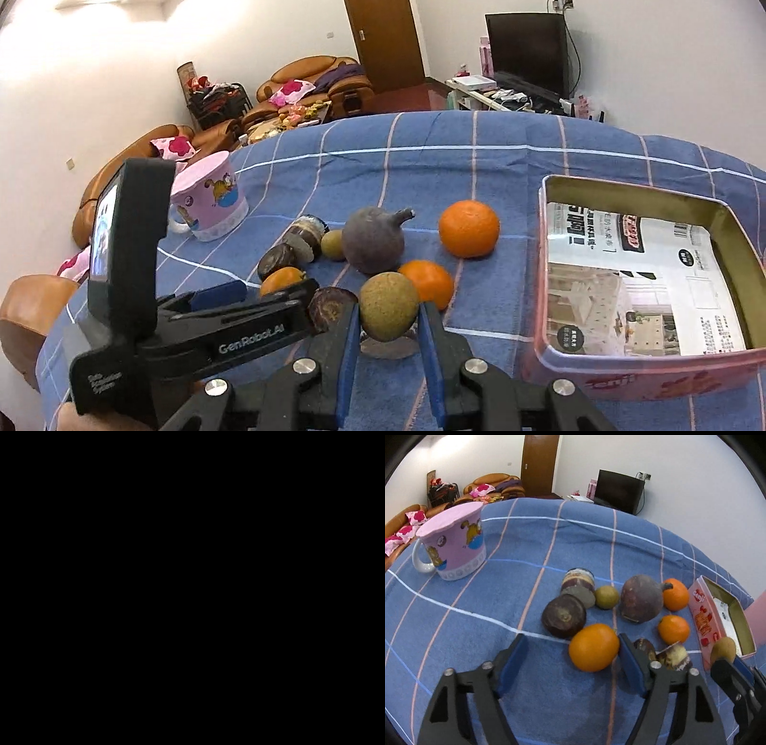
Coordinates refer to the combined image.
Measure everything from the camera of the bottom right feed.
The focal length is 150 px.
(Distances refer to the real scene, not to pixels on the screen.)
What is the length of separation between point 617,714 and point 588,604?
106mm

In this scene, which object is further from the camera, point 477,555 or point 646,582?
point 477,555

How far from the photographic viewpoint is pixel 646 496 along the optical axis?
1080 mm

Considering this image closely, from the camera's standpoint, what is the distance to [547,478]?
292.3cm

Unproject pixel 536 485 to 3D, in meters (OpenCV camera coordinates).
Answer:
(-0.930, -3.036, 2.972)

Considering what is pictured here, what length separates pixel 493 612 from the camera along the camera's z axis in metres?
0.129

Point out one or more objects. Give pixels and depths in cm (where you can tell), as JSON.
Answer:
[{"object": "orange", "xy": [593, 647], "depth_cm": 9.3}, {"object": "pink cartoon mug", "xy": [454, 547], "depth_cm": 12.0}, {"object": "blue checked cloth", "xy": [544, 681], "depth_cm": 9.9}, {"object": "tin", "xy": [703, 623]}]

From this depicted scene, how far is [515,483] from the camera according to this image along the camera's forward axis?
2242 mm

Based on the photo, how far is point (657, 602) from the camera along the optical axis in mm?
124

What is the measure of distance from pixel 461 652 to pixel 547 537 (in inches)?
7.43

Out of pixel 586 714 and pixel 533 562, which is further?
pixel 533 562

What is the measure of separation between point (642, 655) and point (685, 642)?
119 mm

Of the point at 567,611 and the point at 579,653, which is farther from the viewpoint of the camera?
the point at 567,611

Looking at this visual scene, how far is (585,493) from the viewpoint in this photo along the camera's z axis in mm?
2046

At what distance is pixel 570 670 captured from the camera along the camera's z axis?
0.356 feet

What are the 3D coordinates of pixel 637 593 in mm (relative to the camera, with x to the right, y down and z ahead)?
(62, -4, 126)

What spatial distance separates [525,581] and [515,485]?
3362 millimetres

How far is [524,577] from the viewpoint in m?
0.166
